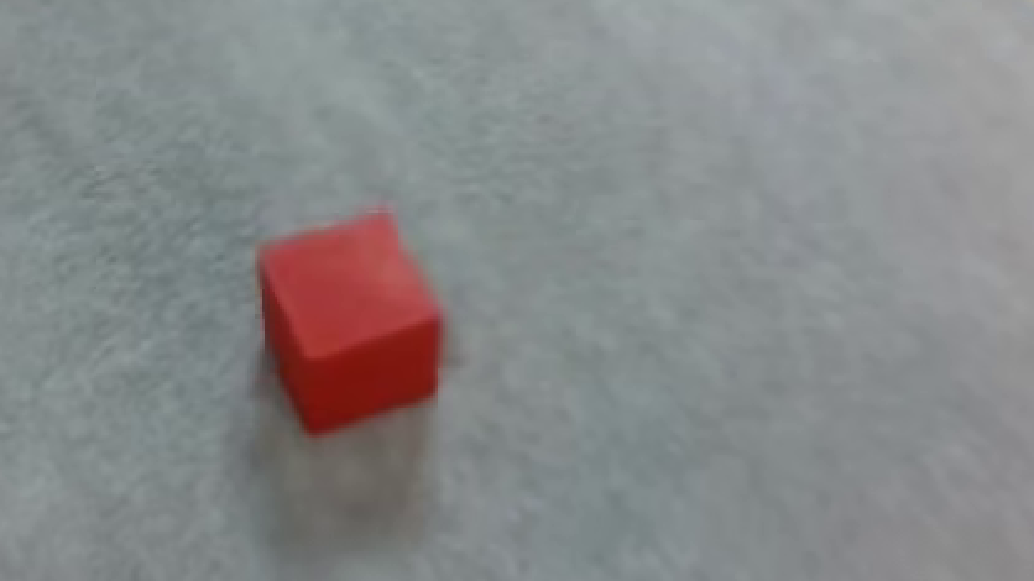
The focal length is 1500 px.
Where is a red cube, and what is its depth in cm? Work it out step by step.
Position in the image: (352, 315)
Opposite edges: (321, 231), (382, 412)
Size in the image = √((382 - 321)² + (412 - 231)²) = 191 px
Real size ≈ 5.3 cm
Distance = focal length · real size / size in the image = 1500 · 5.3 / 191 = 41.6 cm
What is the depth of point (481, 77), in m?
0.502
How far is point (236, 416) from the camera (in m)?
0.420
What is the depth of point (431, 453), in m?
0.417
